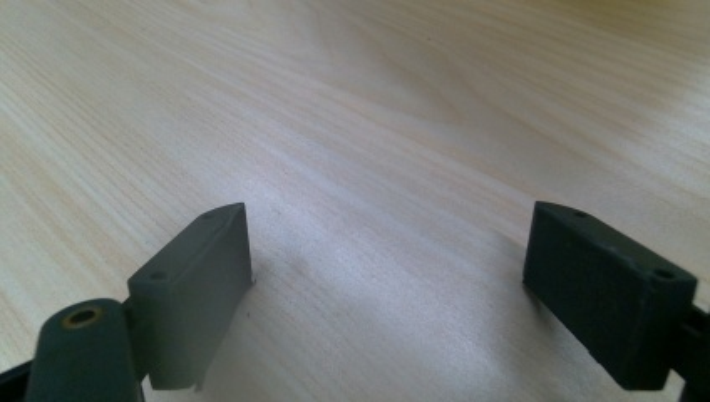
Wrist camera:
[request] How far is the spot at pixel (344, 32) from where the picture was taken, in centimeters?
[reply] Around 15.5 centimeters
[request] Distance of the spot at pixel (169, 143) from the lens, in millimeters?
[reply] Around 127 millimeters
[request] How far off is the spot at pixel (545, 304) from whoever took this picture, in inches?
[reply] Around 3.7 inches
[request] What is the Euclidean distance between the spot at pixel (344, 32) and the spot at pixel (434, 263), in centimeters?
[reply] Around 10.6 centimeters
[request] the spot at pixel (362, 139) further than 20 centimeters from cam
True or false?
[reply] False
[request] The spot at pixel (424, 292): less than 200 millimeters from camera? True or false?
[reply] True
